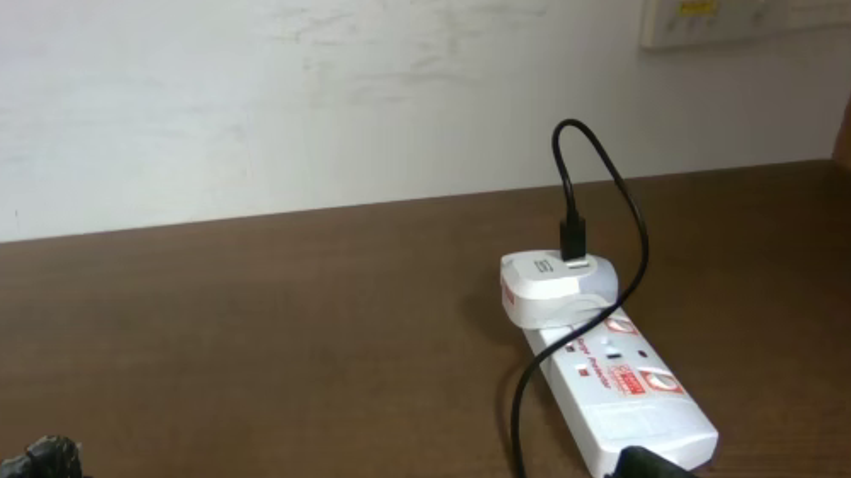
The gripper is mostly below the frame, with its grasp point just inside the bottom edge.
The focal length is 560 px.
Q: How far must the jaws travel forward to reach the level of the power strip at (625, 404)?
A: It's 0.165 m.
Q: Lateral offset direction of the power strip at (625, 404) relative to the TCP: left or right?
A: I'd say right.
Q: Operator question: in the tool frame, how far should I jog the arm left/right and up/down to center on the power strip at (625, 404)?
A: Move 0.144 m to the right and 0.116 m down.
